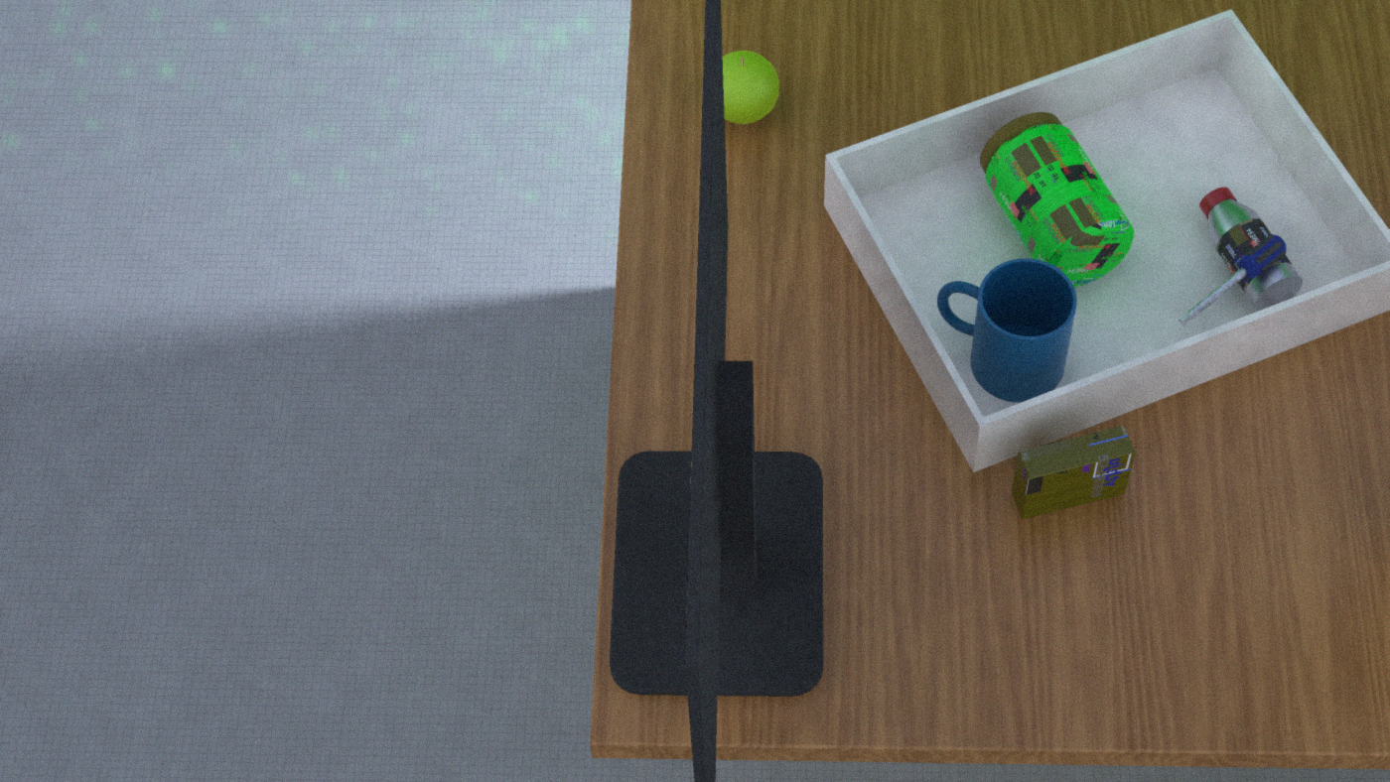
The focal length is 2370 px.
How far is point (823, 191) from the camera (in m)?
2.131
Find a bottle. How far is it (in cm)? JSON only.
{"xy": [1238, 239], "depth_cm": 203.4}
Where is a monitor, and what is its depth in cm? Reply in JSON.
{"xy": [722, 496], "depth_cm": 176.7}
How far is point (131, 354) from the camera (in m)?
2.925
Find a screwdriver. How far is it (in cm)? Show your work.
Location: (1247, 268)
Opposite edges: (1179, 323), (1282, 240)
Span in the image = √((1282 − 1179)² + (323 − 240)²) = 132 px
True span ≈ 11.3 cm
Depth = focal length × true span / span in the image = 2370 × 11.3 / 132 = 202.9 cm
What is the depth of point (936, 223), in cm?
210.4
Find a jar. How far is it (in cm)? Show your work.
Location: (1055, 197)
Opposite edges: (1006, 124), (1103, 275)
Span in the image = √((1103 − 1006)² + (275 − 124)²) = 179 px
True span ≈ 15.6 cm
Depth = focal length × true span / span in the image = 2370 × 15.6 / 179 = 206.5 cm
